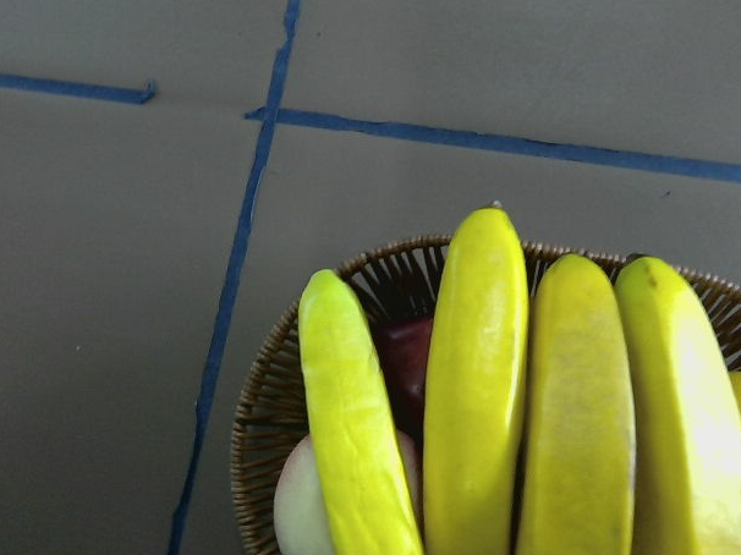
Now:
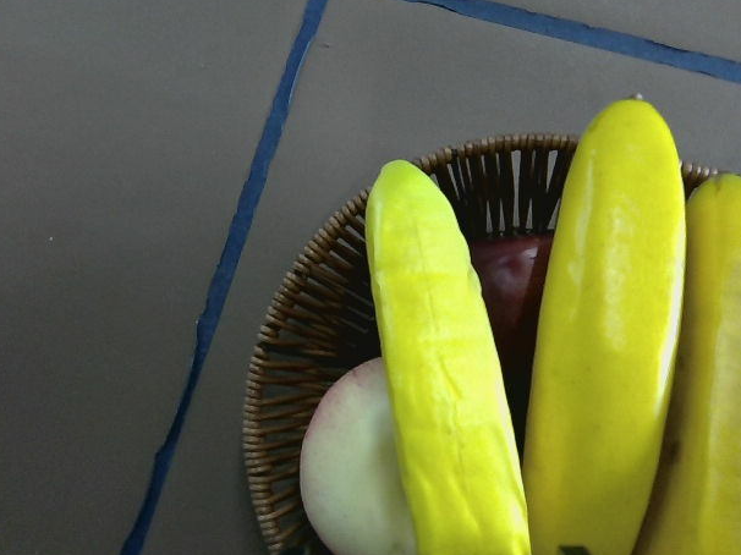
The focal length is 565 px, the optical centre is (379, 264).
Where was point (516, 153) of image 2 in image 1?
[417, 250]
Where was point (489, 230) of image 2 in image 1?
[414, 307]
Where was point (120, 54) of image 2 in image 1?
[118, 196]
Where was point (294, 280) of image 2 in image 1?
[258, 367]
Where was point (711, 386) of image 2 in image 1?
[538, 428]
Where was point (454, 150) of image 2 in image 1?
[368, 254]
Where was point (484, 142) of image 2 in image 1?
[390, 246]
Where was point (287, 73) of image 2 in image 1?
[248, 197]
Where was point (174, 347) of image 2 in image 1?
[179, 426]
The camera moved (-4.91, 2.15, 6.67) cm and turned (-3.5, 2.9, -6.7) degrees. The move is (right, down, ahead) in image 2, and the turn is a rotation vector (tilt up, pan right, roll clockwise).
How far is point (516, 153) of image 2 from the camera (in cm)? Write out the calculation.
Same point in image 1: (417, 250)
Lens distortion: small
With the camera's turn undone = (417, 250) rotated by (3.5, -2.9, 6.7) degrees = (392, 218)
Parallax in x = 392 - 516 = -124 px
Pixels from centre = 392 - 379 = 13 px
Depth = (focal length × move right - pixels from centre × move ahead) / parallax = (565 × (-4.91) - 13 × 6.67) / (-124) = (-2774.15 - 86.71) / (-124) = -2860.86 / (-124) = 23.1 cm
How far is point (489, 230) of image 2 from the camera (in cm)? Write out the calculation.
Same point in image 1: (414, 307)
Lens distortion: small
With the camera's turn undone = (414, 307) rotated by (3.5, -2.9, 6.7) degrees = (382, 275)
Parallax in x = 382 - 489 = -107 px
Pixels from centre = 382 - 379 = 3 px
Depth = (focal length × move right - pixels from centre × move ahead) / parallax = (565 × (-4.91) - 3 × 6.67) / (-107) = (-2774.15 - 20.01) / (-107) = -2794.16 / (-107) = 26.1 cm
